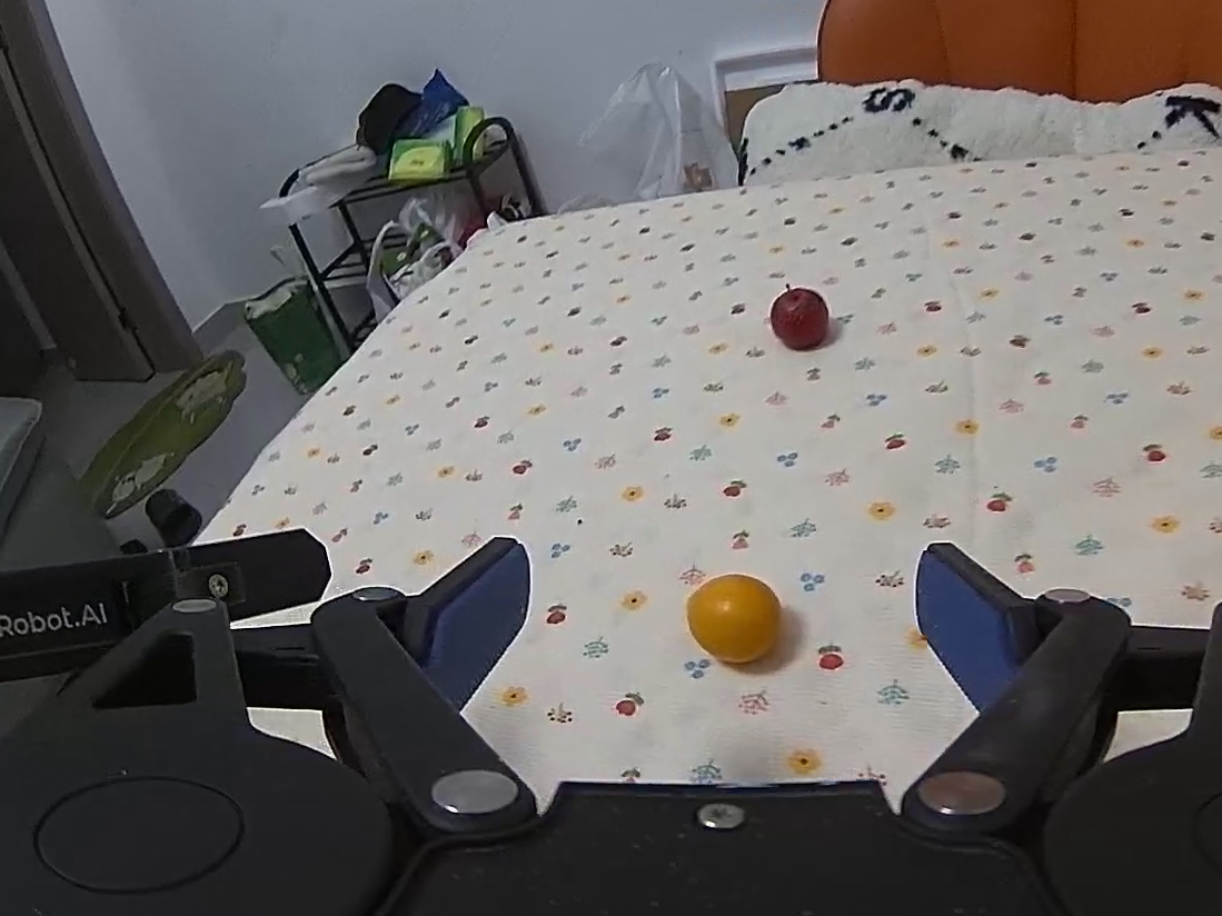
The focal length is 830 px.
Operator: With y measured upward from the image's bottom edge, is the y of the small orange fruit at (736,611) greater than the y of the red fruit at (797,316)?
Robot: no
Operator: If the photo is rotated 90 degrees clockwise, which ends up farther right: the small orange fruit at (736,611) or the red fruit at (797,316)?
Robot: the red fruit
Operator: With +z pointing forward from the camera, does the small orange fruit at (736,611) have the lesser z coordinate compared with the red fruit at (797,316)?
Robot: yes
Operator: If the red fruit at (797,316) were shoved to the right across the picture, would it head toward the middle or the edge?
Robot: the edge
